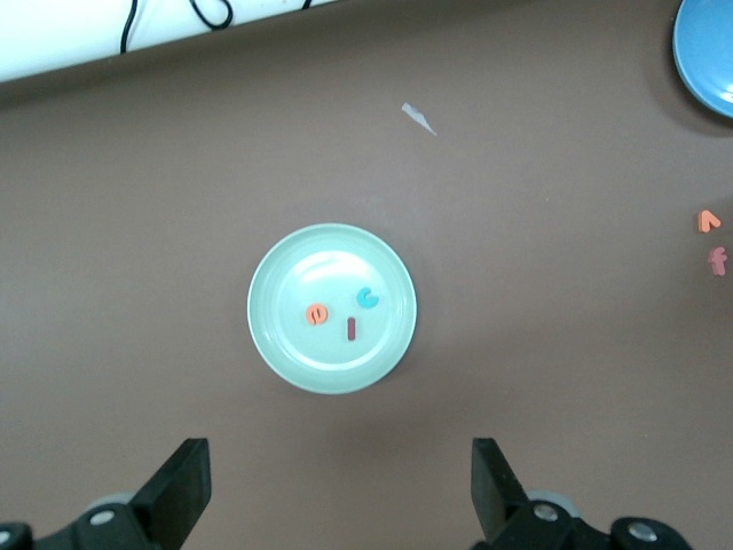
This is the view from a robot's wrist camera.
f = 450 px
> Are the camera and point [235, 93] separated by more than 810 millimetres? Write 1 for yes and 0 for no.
0
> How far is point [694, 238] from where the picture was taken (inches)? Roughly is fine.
21 inches
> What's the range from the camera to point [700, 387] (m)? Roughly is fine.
0.53 metres
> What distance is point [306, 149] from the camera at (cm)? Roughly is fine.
54 centimetres
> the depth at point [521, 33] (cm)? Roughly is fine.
54 centimetres
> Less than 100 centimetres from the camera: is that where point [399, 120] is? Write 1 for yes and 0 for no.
1
